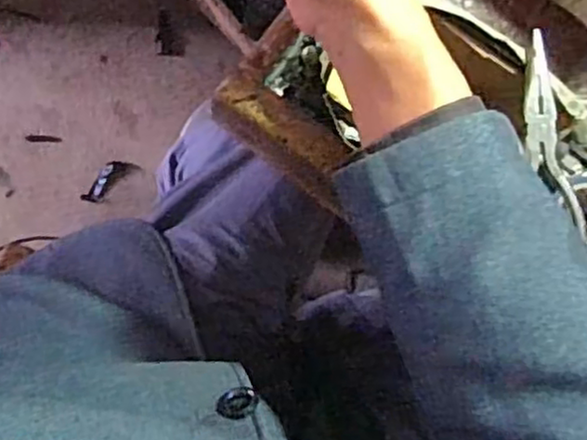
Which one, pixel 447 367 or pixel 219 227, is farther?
pixel 219 227

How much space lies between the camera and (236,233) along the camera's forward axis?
0.545 m

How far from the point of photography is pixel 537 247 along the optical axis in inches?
12.29

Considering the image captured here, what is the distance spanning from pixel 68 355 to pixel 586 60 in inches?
15.24

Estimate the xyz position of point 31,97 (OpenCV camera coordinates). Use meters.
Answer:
(-0.394, -0.183, 1.017)

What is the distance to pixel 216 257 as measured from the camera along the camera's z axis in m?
0.535

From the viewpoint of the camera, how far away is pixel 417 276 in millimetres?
316

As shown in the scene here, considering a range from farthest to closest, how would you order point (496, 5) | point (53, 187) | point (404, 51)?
point (53, 187)
point (496, 5)
point (404, 51)

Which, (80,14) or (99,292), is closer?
(99,292)

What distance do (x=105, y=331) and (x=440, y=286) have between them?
25.7cm

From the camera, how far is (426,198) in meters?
0.313

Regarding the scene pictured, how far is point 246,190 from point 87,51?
1.954 feet

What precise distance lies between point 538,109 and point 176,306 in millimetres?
272

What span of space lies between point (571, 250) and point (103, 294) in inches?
12.72

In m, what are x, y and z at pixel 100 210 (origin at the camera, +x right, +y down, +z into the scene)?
(-0.287, -0.015, 1.020)

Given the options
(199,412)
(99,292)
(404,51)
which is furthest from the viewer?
(99,292)

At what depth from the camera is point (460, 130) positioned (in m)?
0.309

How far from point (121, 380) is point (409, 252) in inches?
6.90

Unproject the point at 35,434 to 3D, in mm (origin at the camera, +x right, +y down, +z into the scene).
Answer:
(-94, 78, 251)

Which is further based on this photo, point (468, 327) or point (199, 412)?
point (199, 412)

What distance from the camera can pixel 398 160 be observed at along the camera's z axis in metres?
0.313

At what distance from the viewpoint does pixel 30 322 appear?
18.70 inches
